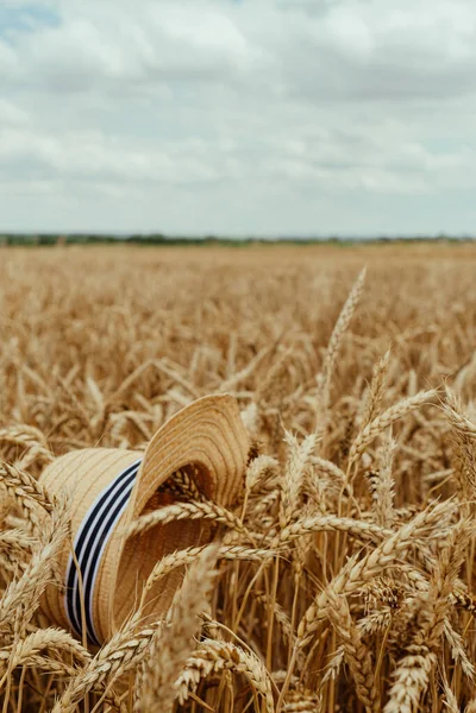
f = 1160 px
### Give the depth of the surface at 225,447 relative to the camera.
A. 52 cm
B. 107 cm
B

### how far the straw hat at 129,498 from the surface at 442,584
A. 114 cm
B. 61 cm
C. 33 cm
C

### Taking 200 cm as the threshold, is the straw hat at 129,498 beyond it from the camera?
A. No
B. Yes
A

### what's the real distance the surface at 225,447 to the surface at 176,537
A. 28 cm
B. 13 cm
C. 19 cm
B

### Checking: how far is the surface at 176,537 from my camera right now?
A. 219 cm
B. 422 cm
C. 810 cm
D. 114 cm
D

